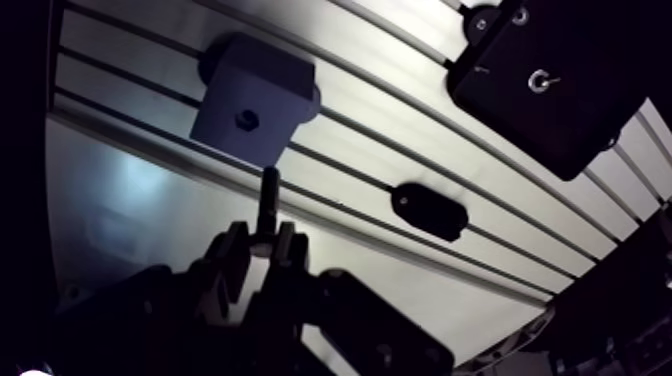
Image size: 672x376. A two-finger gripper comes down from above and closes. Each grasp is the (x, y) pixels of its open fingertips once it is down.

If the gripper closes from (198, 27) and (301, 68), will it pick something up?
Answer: No

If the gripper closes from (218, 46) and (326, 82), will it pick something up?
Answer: Yes

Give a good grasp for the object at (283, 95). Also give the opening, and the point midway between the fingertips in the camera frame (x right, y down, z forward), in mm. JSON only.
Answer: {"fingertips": [[209, 69], [314, 100]], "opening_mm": 89, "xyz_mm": [-56, -90, 292]}

